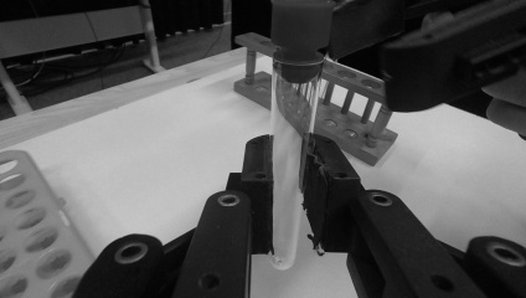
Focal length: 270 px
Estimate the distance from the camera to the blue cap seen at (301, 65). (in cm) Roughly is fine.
about 6 centimeters
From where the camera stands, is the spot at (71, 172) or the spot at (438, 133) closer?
the spot at (71, 172)
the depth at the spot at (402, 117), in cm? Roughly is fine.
about 42 centimeters
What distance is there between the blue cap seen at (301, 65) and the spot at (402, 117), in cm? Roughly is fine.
about 41 centimeters
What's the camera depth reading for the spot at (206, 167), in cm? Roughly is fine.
about 30 centimeters
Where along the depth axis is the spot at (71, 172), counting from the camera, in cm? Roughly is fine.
about 27 centimeters
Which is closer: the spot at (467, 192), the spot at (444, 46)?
the spot at (444, 46)
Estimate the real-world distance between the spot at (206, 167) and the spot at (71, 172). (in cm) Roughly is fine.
about 14 centimeters
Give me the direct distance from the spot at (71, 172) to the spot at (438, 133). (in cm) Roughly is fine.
about 47 centimeters
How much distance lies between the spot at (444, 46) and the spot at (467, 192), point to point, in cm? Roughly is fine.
about 29 centimeters
